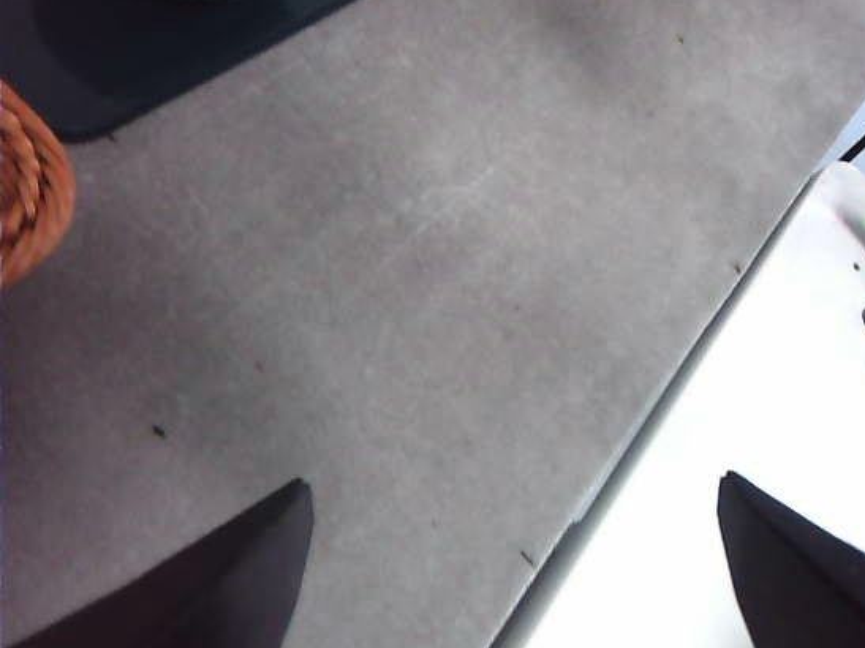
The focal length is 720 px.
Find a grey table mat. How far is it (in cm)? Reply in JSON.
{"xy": [475, 259], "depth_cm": 35.3}
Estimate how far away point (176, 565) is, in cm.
9.2
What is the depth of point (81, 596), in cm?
24.3
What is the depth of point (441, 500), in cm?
30.8
